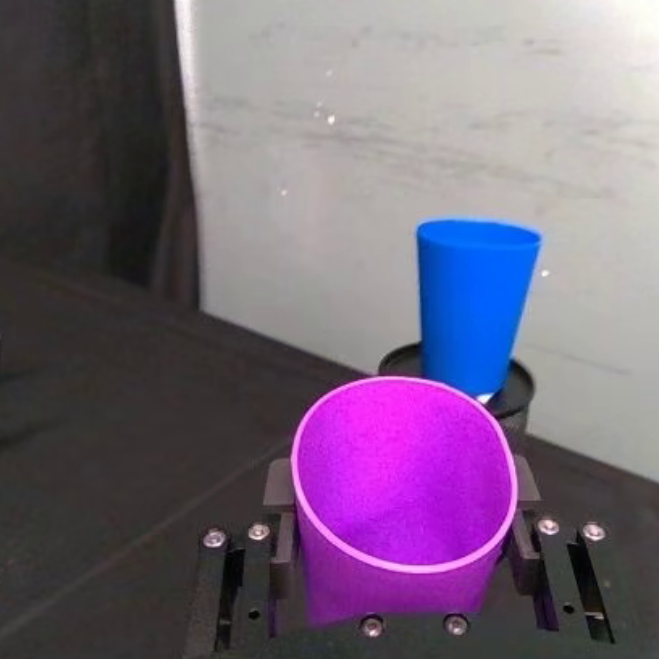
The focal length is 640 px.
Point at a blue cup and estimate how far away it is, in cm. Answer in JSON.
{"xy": [475, 264], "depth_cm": 29.8}
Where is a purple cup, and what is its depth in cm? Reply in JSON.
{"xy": [404, 474], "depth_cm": 17.1}
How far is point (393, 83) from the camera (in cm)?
79.0
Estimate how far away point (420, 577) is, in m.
0.121
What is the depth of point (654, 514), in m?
0.393
